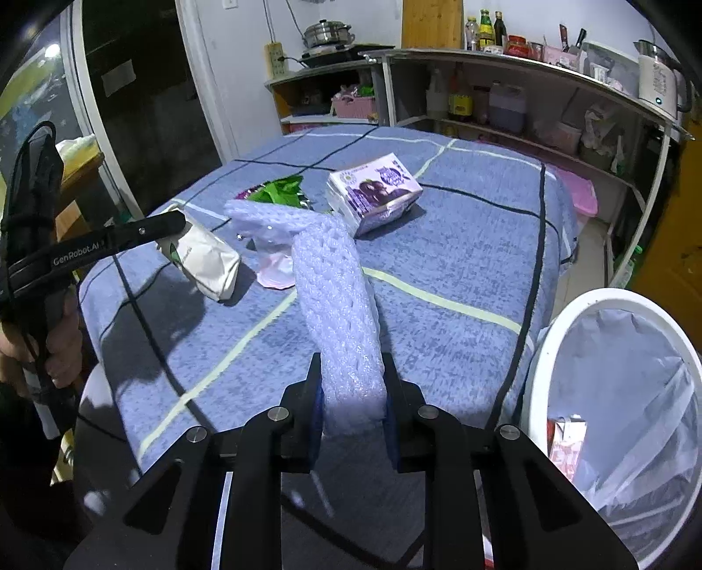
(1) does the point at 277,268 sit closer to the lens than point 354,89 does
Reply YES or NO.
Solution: YES.
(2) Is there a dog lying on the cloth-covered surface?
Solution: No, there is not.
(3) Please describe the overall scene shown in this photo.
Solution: A black gripper holds a piece of pale purple foam netting above a surface covered with a blue, striped cloth, on which several wrappers and a small box rest. A second gripper, held by a person at the left, grasps a whitish crumpled item. A lined white bin stands at the right, and shelves holding bottles and kitchen items are visible in the background.
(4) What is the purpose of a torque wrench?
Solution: A torque wrench is used to tighten a fastener to a specified torque.
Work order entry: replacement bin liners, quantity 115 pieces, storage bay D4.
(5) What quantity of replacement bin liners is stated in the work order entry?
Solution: The work order entry states a quantity of 115 pieces.
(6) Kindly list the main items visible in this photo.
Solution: The photo shows foam netting, a purple and white box, crumpled packaging, a blue striped cloth, a lined white bin, two black grippers, and shelves with bottles, a pot and a kettle.
